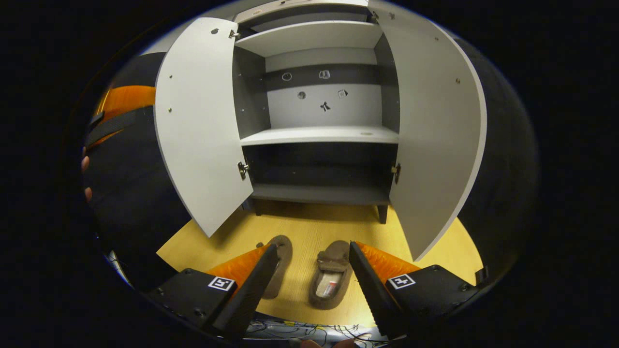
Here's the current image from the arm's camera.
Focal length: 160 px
In this picture, how far from the camera is the surface at x=405, y=87?
Answer:
about 9.8 inches
In this picture, how far from the camera is the surface at x=228, y=192?
Answer:
about 15.1 inches
In this picture, how far from the camera is the surface at x=364, y=70?
Answer:
about 18.8 inches
In this picture, how far from the camera is the surface at x=291, y=100?
Answer:
about 23.9 inches
In this picture, how far from the camera is the surface at x=182, y=178?
Answer:
about 8.9 inches
In this picture, how far from the camera is the surface at x=210, y=108?
Answer:
about 11.1 inches
How long would a straight line from the surface at x=364, y=70 to the surface at x=210, y=108 be?
Answer:
about 23.7 inches
Depth estimate for the surface at x=233, y=161, please.
Answer:
about 15.9 inches
